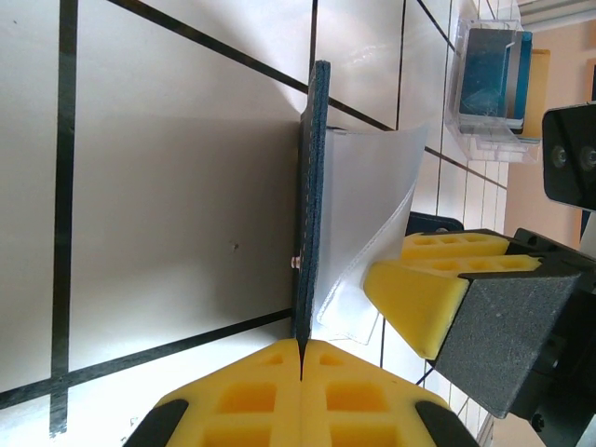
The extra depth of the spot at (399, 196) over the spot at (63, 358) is 5.3 cm.
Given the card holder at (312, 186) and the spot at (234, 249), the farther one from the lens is the spot at (234, 249).
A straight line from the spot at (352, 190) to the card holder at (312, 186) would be 5.7 cm long.
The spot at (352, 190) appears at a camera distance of 14.8 cm.
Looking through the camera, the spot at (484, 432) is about 63.0 cm away.
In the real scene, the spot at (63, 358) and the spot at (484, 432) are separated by 73.6 cm, point to point.
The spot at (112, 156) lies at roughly 9.8 cm from the camera.
